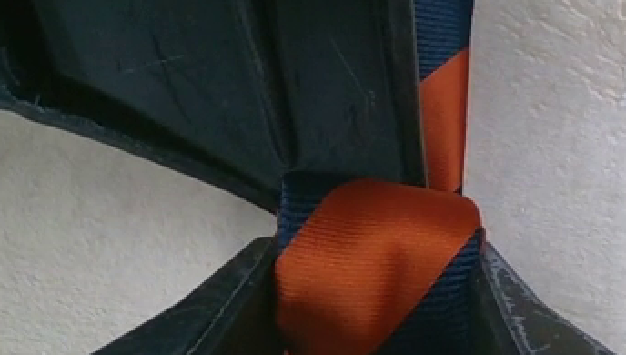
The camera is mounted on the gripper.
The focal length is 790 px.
Let me know the depth of point (90, 190). Give it in m. No need to be exact.
Answer: Around 0.19 m.
Guess how far point (113, 131) is from the lens. Give it in m. No need to be exact.
Answer: Around 0.13 m.
From where this photo was taken, how far away is point (421, 217) (m)? No need to be exact.
Answer: Around 0.13 m.
How far is point (561, 246) from point (284, 332) (m)? No need to be exact.
Answer: Around 0.07 m.
Farther one, point (512, 182) or point (284, 332)?
Answer: Point (512, 182).
